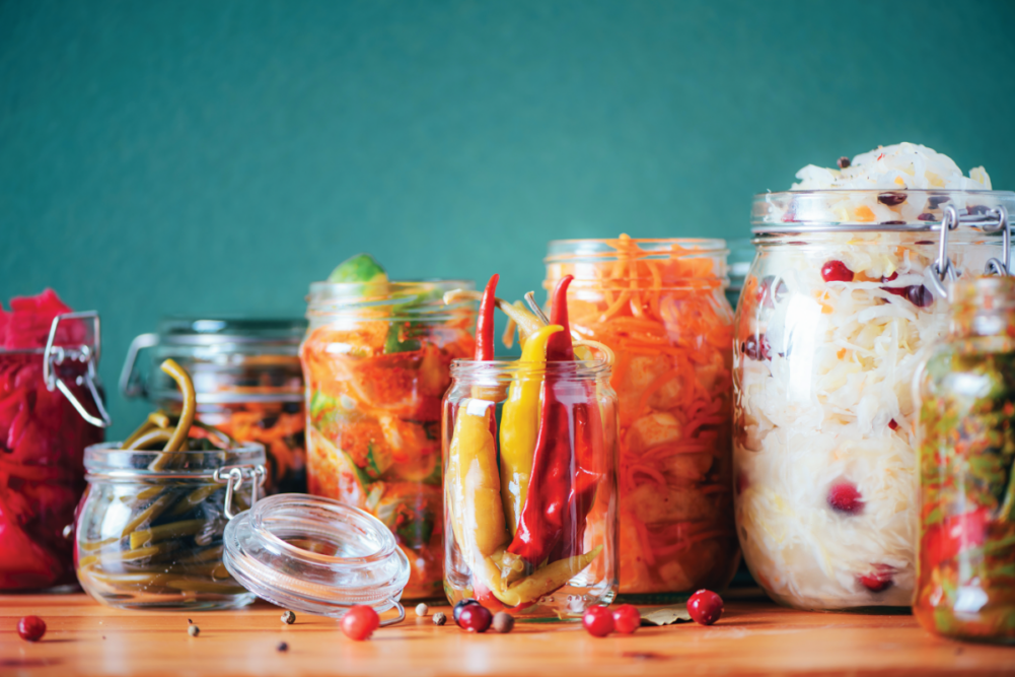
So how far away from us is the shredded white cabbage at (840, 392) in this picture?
20.0 inches from the camera.
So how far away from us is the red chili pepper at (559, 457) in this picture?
20.1 inches from the camera.
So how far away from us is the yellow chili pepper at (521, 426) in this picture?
20.0 inches from the camera.
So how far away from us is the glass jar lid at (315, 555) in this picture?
20.5 inches from the camera.
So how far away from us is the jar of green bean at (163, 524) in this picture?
21.4 inches from the camera.
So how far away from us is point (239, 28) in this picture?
26.6 inches from the camera.
